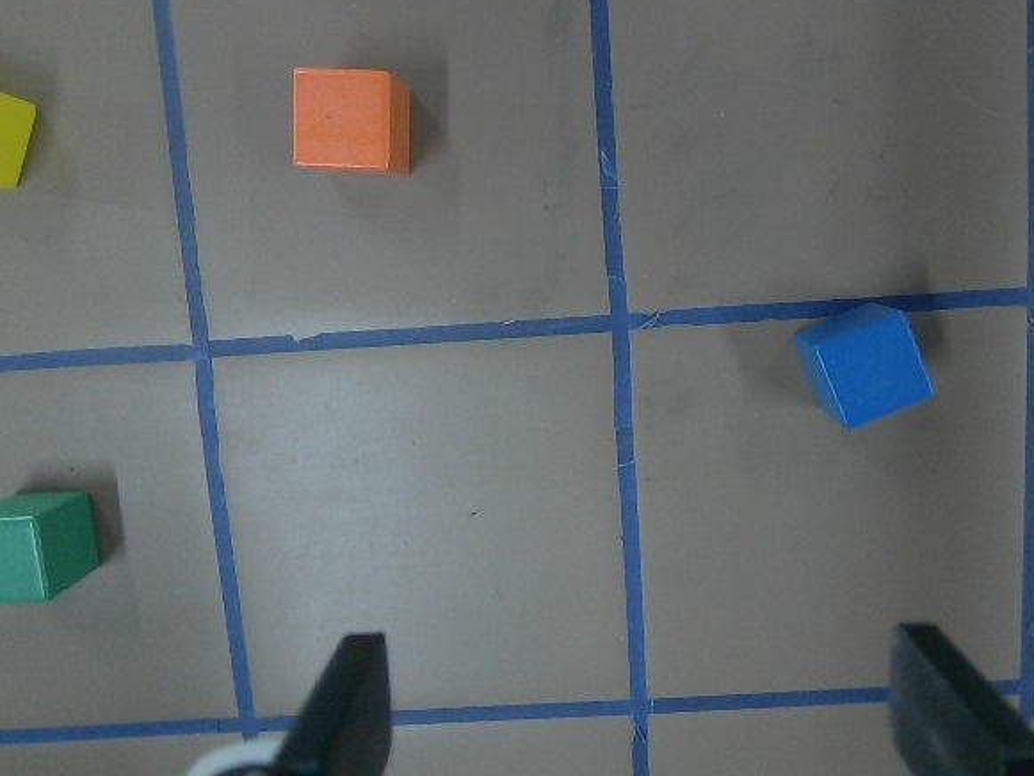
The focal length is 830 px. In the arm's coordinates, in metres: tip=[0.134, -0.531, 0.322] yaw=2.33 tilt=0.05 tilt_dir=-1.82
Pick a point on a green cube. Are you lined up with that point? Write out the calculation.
Green cube: at (48, 552)
Spot straight below the gripper: (609, 406)
Offset right in the image: about -0.313 m
Offset up in the image: about -0.070 m
Image right, in the arm's axes = (cos(yaw), sin(yaw)) = (cos(2.33), sin(2.33)) = (-0.688, 0.725)
Image up, in the arm's axes = (-sin(yaw), cos(yaw)) = (-0.725, -0.688)
Move = offset right * image right + offset up * image up = -0.313 * (-0.688, 0.725) + (-0.070) * (-0.725, -0.688) = (0.266, -0.179) m
Target = tip + move = (0.134, -0.531) + (0.266, -0.179) = (0.400, -0.710) m
Length of the move = sqrt(0.266^2 + (-0.179)^2) = 0.321 m
Lined up (within 0.02 m)? 0.321 >= 0.02, so no
